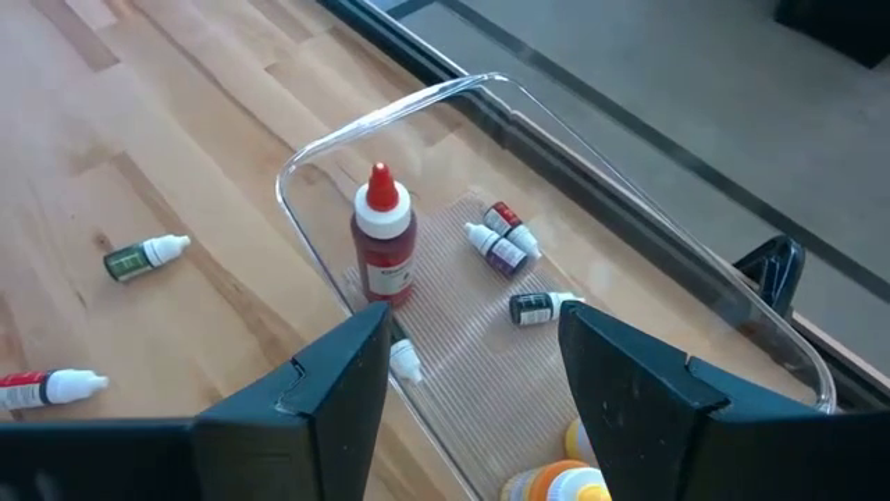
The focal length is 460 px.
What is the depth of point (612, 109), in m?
1.616
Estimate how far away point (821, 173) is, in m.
1.533
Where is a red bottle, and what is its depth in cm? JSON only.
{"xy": [384, 220], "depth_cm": 21.8}
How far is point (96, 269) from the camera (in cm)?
29.6
